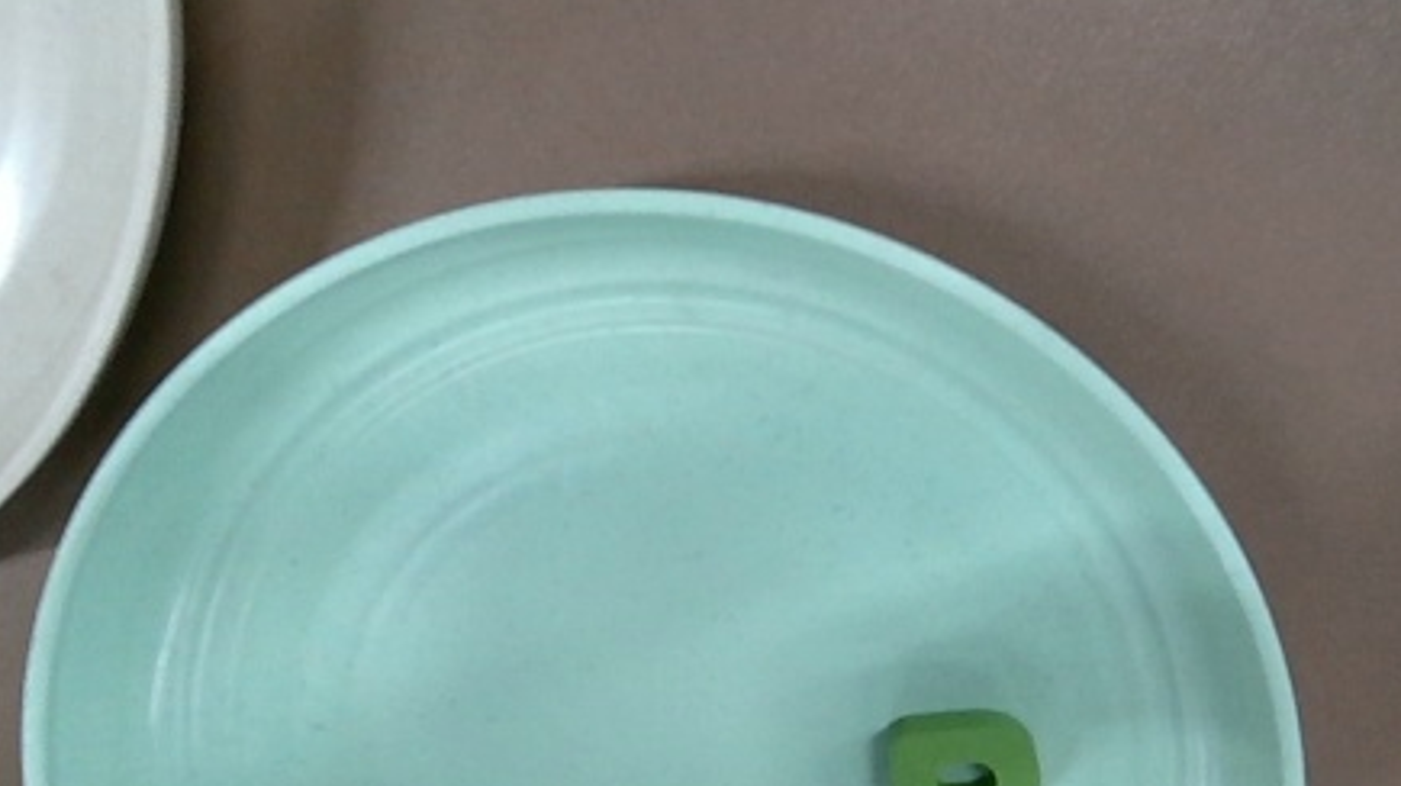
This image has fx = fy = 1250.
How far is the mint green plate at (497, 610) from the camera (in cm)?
19.1
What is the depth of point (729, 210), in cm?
16.7
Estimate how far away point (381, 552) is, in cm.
20.6
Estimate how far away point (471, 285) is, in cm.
18.2
